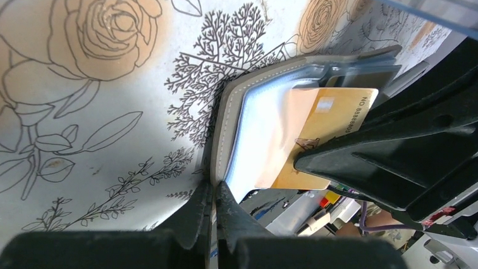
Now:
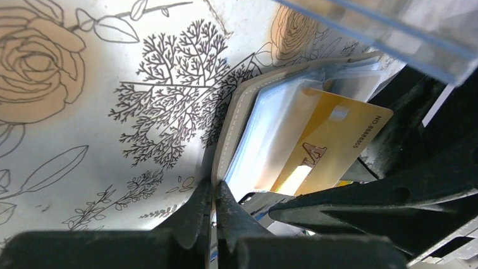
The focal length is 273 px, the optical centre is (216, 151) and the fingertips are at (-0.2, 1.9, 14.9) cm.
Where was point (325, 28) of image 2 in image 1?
[341, 27]
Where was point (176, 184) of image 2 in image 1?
[201, 166]
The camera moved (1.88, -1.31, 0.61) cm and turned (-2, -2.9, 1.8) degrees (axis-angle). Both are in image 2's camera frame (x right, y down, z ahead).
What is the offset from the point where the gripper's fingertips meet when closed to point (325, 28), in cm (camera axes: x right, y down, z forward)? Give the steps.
In image 1: (341, 27)
Lens distortion: small
Without the rotation = (341, 27) rotated by (2, 2.9, -1.8) degrees = (356, 8)
Shift in x = 356 - 325 = 31 px
Pixels from centre = 356 - 216 = 140 px
Depth = (focal length * move right - pixels from centre * move ahead) / shift = (273 * 1.88 - 140 * 0.61) / 31 = (513.24 - 85.4) / 31 = 427.84 / 31 = 13.8 cm
Right of the camera = (x - centre x) * depth / focal length = (325 - 216) * 13.8 / 273 = 5.5 cm
Down from the camera = (y - centre y) * depth / focal length = (28 - 151) * 13.8 / 273 = -6.2 cm
From the fingertips = (right, down, depth) - fingertips = (5.5, -6.2, 13.8) - (-0.2, 1.9, 14.9) = (5.7, -8.1, -1.1) cm
Between the fingers? no
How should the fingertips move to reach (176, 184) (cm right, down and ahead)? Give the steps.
In image 1: (201, 166)
Lens distortion: small
Without the rotation = (201, 166) rotated by (2, 2.9, -1.8) degrees = (215, 157)
Shift in x = 215 - 176 = 39 px
Pixels from centre = 215 - 216 = -1 px
Depth = (focal length * move right - pixels from centre * move ahead) / shift = (273 * 1.88 - (-1) * 0.61) / 39 = (513.24 - (-0.61)) / 39 = 513.85 / 39 = 13.2 cm
Right of the camera = (x - centre x) * depth / focal length = (176 - 216) * 13.2 / 273 = -1.9 cm
Down from the camera = (y - centre y) * depth / focal length = (184 - 151) * 13.2 / 273 = 1.6 cm
From the fingertips = (right, down, depth) - fingertips = (-1.9, 1.6, 13.2) - (-0.2, 1.9, 14.9) = (-1.7, -0.3, -1.7) cm
Between the fingers? maybe
